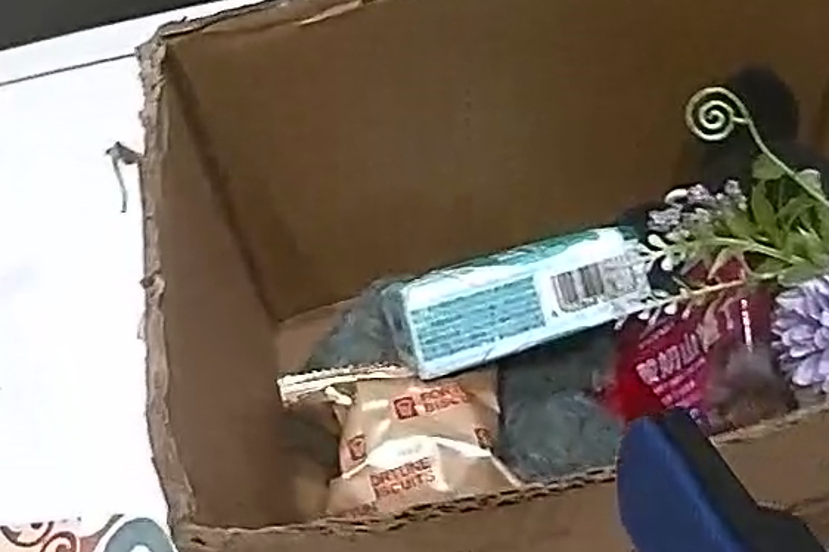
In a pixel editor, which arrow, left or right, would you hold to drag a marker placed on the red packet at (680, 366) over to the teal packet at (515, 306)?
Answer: Left
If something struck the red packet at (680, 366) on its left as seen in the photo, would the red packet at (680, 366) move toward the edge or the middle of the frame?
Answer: The edge
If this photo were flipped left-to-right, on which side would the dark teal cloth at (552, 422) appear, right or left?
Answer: Left
